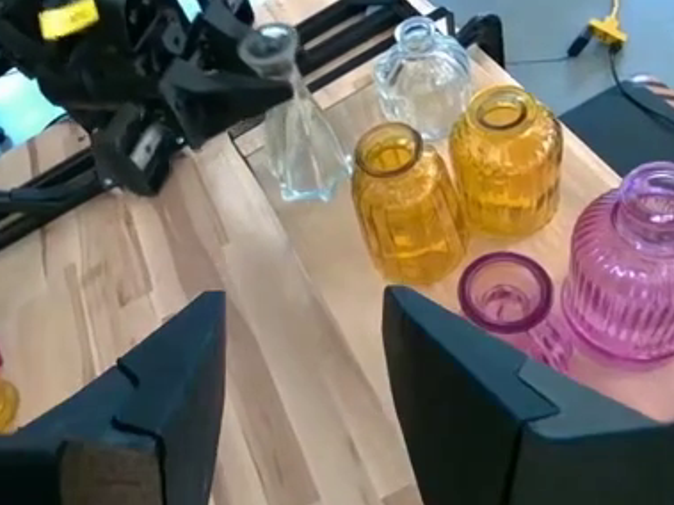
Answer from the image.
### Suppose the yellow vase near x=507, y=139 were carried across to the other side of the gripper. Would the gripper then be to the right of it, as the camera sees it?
Yes

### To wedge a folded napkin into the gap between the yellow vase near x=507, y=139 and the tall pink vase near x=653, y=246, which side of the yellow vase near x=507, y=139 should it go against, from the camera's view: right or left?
Right

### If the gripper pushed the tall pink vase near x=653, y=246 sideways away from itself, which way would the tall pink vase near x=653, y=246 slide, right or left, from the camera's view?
Right

